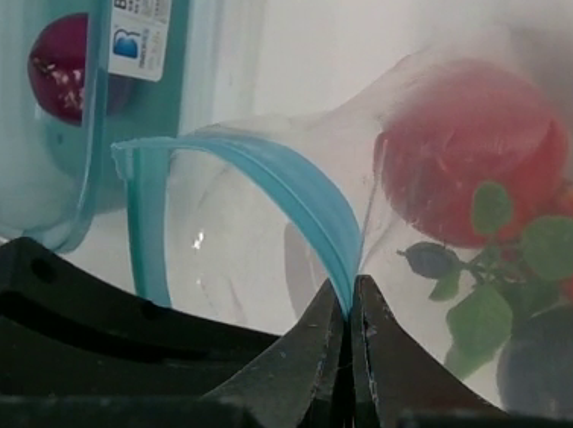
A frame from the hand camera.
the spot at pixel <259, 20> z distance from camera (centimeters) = 37.3
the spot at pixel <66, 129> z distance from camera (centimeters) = 52.7
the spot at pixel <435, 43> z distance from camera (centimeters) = 29.2
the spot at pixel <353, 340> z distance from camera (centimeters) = 10.1
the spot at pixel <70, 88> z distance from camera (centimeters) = 41.9
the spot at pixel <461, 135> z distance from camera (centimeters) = 27.5
